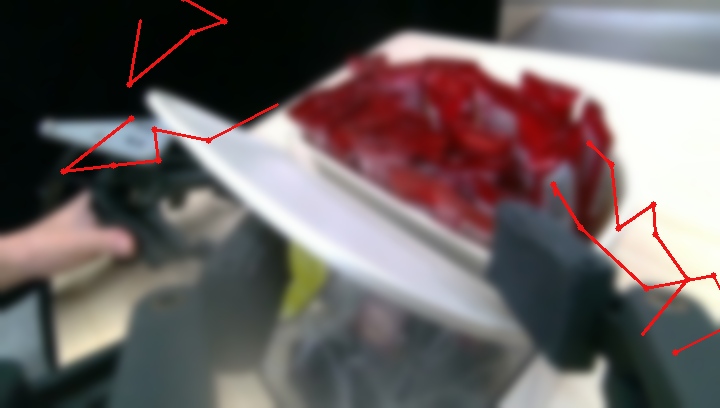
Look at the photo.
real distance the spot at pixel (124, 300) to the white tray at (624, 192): 39.6 cm.
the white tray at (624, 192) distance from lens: 12.6 cm.
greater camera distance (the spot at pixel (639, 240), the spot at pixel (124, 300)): The spot at pixel (124, 300).
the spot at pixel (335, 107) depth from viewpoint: 18.2 cm.
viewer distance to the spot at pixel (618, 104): 35.3 cm.
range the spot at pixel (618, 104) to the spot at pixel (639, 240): 16.8 cm.
